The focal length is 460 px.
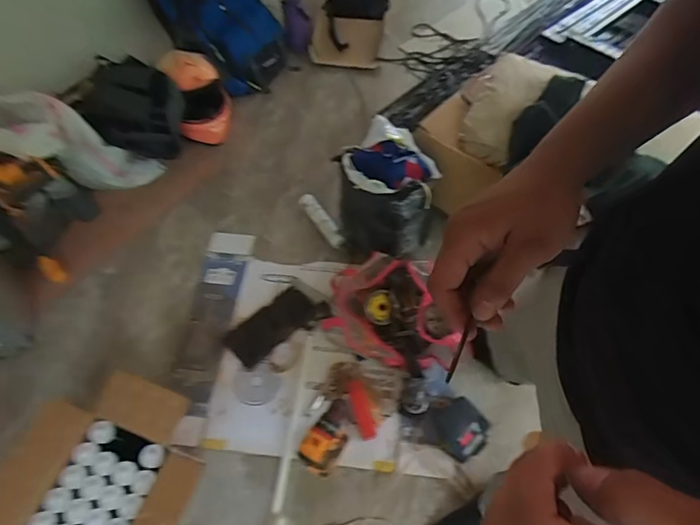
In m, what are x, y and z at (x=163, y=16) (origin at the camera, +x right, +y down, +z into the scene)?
(-0.632, -0.836, 1.556)

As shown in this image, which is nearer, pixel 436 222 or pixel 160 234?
pixel 436 222

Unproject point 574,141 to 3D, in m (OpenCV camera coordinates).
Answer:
(0.168, -0.091, 0.345)

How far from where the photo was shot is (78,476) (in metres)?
0.980

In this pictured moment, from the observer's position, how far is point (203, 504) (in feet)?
3.668

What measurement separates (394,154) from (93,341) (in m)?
1.043

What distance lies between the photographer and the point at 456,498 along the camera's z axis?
43.56 inches

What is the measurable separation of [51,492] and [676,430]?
112.9 cm

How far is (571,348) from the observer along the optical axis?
0.439 meters

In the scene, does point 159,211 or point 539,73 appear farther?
point 159,211

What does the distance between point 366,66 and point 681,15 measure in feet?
5.958

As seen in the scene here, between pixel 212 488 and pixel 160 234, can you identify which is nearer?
pixel 212 488

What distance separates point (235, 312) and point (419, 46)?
1422mm

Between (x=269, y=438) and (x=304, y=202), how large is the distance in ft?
2.443

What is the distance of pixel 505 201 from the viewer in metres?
0.317

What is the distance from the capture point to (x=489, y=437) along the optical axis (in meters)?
1.158

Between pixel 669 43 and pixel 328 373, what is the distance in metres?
1.102

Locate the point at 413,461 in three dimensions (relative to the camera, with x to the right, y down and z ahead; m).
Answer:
(0.161, 0.501, 1.156)

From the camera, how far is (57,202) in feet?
5.052

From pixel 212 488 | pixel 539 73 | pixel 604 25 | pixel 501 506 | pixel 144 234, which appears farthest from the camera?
pixel 604 25

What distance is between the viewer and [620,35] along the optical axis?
1869 millimetres

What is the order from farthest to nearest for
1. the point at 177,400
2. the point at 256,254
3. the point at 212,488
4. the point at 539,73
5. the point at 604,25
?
the point at 604,25, the point at 256,254, the point at 539,73, the point at 212,488, the point at 177,400

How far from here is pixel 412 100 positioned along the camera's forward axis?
1802 millimetres
